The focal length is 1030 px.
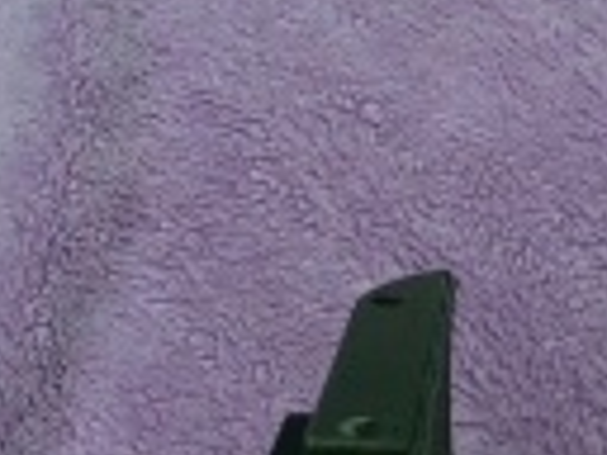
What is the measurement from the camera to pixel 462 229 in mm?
164

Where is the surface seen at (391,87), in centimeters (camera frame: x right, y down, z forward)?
(1.6, -2.5, 18.3)

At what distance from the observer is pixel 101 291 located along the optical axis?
0.554 ft

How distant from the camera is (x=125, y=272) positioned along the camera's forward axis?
17.0 cm

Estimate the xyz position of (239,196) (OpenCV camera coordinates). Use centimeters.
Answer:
(-1.0, -0.5, 17.5)

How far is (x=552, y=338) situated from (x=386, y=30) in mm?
70

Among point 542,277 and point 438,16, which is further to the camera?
point 438,16

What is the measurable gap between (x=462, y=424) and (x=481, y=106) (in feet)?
0.19

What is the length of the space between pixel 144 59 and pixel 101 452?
3.07 inches

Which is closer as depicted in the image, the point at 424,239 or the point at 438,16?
the point at 424,239

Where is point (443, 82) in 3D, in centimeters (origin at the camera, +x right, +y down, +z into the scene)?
(2.5, -2.5, 18.2)

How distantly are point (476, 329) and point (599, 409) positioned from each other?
22mm

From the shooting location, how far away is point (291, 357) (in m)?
0.15

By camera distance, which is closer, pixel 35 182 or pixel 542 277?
pixel 542 277

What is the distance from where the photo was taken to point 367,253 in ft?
0.54

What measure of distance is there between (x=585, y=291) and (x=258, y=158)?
6.0 cm

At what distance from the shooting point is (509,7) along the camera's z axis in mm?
190

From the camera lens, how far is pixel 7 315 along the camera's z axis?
169 mm

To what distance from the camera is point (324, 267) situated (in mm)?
164

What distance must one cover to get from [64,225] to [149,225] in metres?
0.01

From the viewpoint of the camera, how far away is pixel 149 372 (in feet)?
0.52
